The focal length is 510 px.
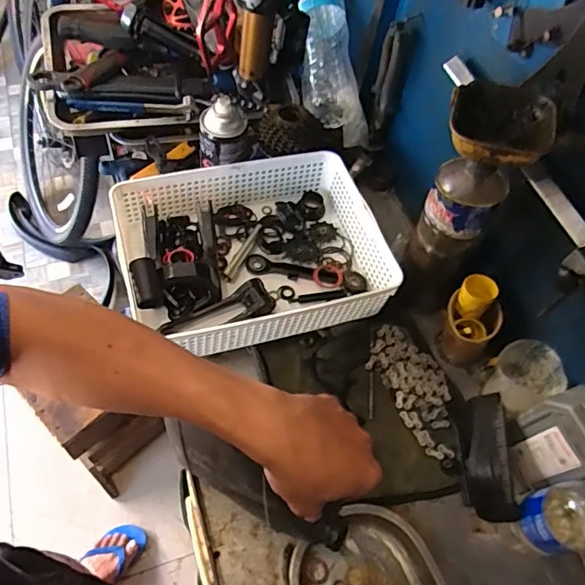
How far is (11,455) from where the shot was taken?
128.8 centimetres

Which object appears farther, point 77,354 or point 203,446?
point 203,446

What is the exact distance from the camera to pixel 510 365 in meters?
0.657

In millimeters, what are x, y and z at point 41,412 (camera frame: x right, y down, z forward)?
(-514, 245, 1015)

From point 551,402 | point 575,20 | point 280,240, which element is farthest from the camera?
point 280,240

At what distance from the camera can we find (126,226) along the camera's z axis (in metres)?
0.702

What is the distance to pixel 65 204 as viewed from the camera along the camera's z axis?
5.018 ft

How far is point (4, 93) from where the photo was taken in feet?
6.587

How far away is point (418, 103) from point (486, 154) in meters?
0.307

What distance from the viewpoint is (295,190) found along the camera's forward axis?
2.520ft

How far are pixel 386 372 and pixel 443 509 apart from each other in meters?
0.167

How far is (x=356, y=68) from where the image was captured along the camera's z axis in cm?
82.9

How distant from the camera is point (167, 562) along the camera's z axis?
1260mm

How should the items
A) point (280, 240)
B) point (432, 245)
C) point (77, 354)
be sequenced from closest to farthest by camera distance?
point (77, 354) → point (432, 245) → point (280, 240)

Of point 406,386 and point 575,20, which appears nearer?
point 575,20

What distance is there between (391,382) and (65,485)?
1.023 metres

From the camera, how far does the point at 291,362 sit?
2.159 feet

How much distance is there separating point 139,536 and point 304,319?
37.38 inches

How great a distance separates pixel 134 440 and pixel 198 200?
2.676 feet

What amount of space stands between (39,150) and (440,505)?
1.634m

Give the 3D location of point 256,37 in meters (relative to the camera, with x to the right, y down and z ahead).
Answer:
(-0.036, -0.250, 0.495)

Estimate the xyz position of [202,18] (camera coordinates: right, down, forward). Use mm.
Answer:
(-118, -358, 656)

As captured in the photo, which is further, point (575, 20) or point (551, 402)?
point (551, 402)
